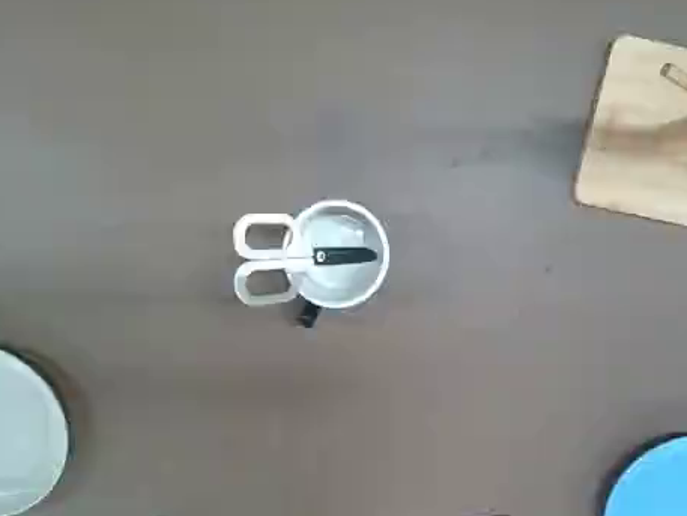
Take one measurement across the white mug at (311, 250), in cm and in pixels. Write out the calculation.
Actual size ≈ 8.6 cm
Edge pixels: (311, 206), (311, 303)
Size in pixels = 303 − 206 = 97 px
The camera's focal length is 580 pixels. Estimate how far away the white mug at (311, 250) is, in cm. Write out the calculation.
Distance from the camera = focal length × actual size ÷ size in pixels = 580 × 8.6 ÷ 97 = 51.4 cm
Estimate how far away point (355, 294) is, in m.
0.55
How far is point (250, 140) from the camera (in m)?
0.58
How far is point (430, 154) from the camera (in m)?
0.58
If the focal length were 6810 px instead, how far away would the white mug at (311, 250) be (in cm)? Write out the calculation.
Distance from the camera = focal length × actual size ÷ size in pixels = 6810 × 8.6 ÷ 97 = 603.8 cm
